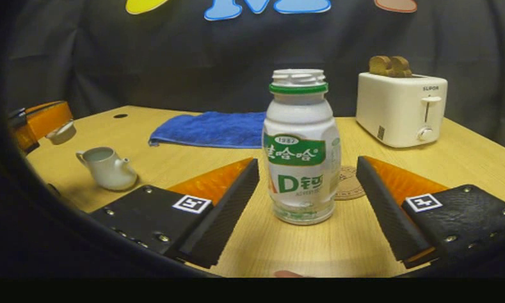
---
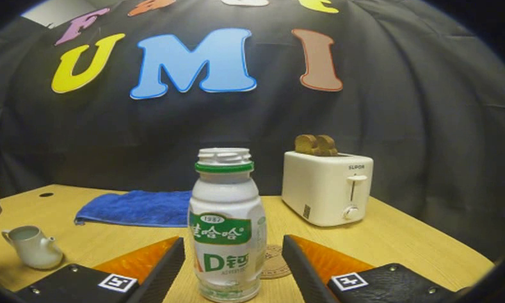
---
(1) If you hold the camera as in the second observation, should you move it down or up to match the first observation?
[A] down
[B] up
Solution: A
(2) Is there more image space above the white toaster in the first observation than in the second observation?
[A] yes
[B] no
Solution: B
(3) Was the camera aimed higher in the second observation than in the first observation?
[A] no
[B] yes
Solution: B
